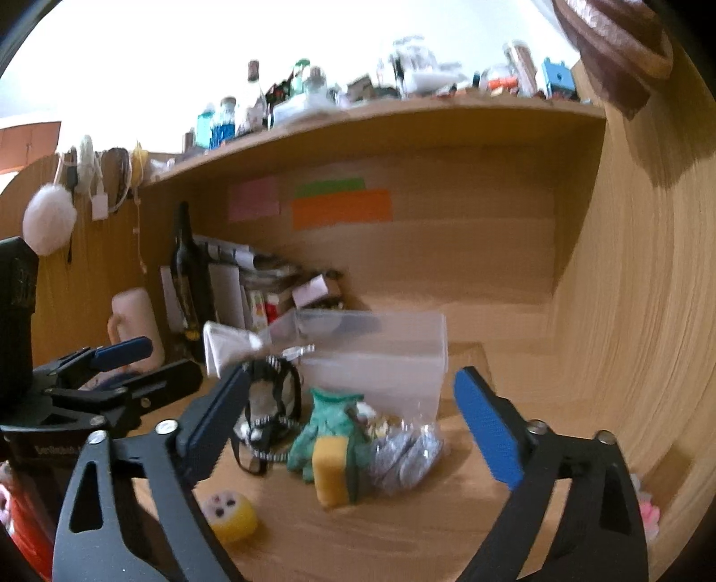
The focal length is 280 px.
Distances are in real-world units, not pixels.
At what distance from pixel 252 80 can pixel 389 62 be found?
245 millimetres

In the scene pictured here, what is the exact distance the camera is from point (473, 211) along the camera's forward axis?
450 mm

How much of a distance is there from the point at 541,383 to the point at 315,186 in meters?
0.531

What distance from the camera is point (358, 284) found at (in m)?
0.559

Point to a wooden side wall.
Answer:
(635,268)

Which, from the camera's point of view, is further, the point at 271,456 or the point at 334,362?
the point at 334,362

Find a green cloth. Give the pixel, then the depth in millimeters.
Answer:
(326,425), 245 millimeters

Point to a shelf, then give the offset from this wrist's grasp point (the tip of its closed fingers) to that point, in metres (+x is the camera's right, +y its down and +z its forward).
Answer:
(402,112), offset (0.054, -0.237, 0.120)

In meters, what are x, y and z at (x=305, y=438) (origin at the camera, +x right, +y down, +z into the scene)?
(-0.046, 0.141, 0.248)

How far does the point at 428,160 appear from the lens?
0.444m

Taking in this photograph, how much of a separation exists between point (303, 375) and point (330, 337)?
160 mm

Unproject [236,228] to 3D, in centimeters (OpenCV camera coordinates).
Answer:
(-27.5, -16.1, 60.9)

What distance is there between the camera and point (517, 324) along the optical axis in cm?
47.7

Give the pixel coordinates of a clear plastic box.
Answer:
(381, 358)

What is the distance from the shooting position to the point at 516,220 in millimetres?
426

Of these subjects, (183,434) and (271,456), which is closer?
(183,434)

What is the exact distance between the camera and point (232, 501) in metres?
0.161

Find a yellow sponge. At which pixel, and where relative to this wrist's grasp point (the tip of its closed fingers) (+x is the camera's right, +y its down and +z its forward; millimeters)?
(331, 469), offset (-16, 92, 46)

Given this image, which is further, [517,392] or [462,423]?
[517,392]

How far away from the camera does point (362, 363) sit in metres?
0.285

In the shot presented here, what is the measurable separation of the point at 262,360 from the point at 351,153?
1.221 ft

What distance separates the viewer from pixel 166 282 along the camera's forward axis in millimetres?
484
